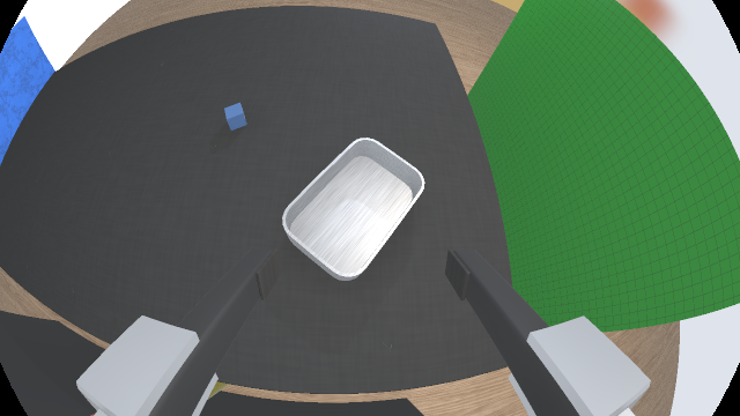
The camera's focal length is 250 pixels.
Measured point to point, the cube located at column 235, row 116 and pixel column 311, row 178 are 6.6 in apart.
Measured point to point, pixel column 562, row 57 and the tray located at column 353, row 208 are 26.1 in apart.
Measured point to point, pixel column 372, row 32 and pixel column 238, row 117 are 17.0 in apart.
